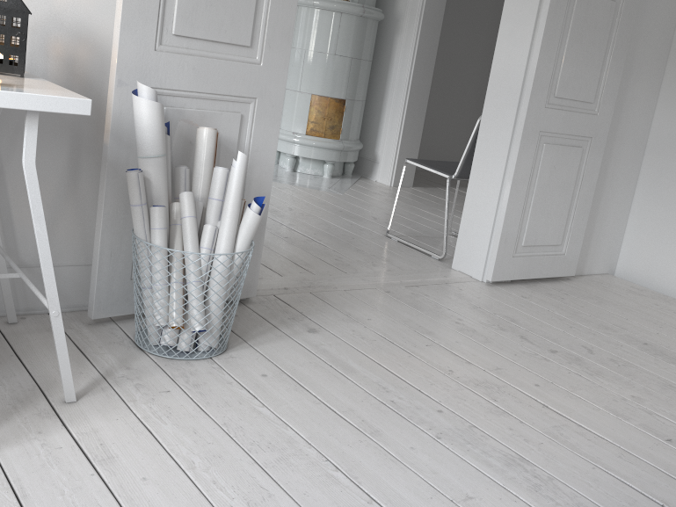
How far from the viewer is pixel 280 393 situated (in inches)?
89.5

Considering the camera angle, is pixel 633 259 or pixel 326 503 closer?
pixel 326 503

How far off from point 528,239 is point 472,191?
365 millimetres

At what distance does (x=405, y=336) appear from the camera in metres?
2.89

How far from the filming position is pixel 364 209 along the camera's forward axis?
515 cm

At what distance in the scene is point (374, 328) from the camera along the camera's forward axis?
293 cm

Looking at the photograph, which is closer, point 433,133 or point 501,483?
point 501,483

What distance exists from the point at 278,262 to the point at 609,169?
1910 millimetres

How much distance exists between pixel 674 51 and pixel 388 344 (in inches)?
101

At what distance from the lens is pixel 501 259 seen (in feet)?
12.3

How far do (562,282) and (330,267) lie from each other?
129cm

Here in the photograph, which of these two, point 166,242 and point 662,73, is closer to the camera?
point 166,242

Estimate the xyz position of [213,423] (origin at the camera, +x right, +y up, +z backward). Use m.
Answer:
(-0.32, -0.44, -2.04)

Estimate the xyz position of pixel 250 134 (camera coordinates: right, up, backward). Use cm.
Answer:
(-31, 42, -275)

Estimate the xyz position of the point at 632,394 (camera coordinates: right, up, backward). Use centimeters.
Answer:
(102, -49, -268)

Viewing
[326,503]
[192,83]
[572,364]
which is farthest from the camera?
[572,364]

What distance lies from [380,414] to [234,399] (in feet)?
1.36

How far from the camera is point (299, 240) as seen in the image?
406 cm

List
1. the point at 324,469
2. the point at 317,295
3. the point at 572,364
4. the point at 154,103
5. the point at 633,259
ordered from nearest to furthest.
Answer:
the point at 324,469
the point at 154,103
the point at 572,364
the point at 317,295
the point at 633,259

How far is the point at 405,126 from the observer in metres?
6.16

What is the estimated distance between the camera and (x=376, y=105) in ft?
20.9

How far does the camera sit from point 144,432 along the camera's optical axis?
1941 mm

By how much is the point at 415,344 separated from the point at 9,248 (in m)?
1.39
